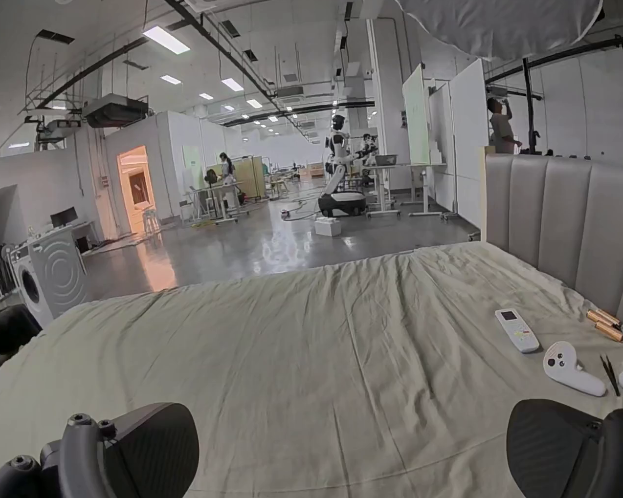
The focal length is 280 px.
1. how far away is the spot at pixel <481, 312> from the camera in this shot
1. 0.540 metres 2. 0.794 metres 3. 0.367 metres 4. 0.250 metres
1.
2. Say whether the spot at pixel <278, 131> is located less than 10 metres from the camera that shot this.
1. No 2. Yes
2.
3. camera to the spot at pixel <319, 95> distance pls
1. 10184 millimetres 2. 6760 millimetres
2.
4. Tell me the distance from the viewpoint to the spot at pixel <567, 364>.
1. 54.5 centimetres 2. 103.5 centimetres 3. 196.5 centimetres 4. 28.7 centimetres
4.
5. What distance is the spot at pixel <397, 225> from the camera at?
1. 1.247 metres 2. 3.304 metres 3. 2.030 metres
2.
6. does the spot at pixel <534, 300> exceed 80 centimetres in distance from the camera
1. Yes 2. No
2.
